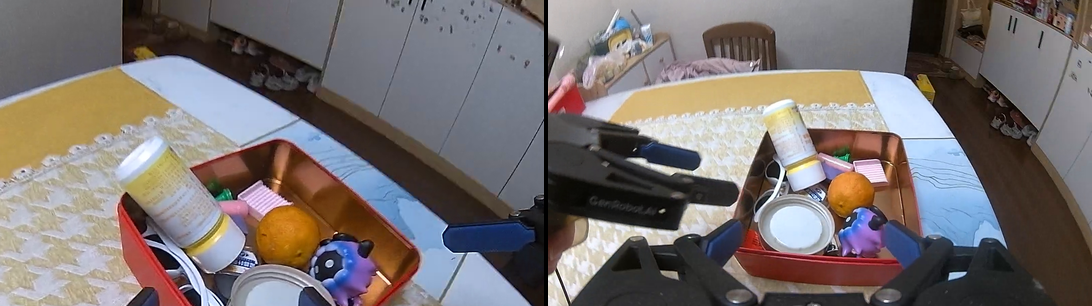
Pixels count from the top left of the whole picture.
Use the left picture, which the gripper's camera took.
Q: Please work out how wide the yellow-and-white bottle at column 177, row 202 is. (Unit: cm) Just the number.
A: 4.5
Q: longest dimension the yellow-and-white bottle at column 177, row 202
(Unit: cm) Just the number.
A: 11.0
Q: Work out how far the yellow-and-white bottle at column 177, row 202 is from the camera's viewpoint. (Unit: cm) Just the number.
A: 26.0
